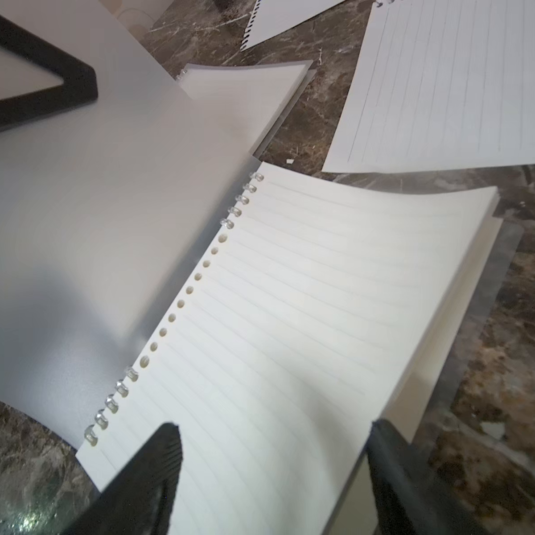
Considering only the image's vertical axis, to reach the lined page at column 487, row 82, which way does the lined notebook at column 273, row 359 need to move?
Answer:
Up
Is 4 in forward too far, in the sense that the gripper's fingertips would go past the lined notebook at column 273, row 359?
Answer:
Yes
Tell me: right or left, which direction moves the gripper away from the lined page at column 487, row 82?
Answer:
Left
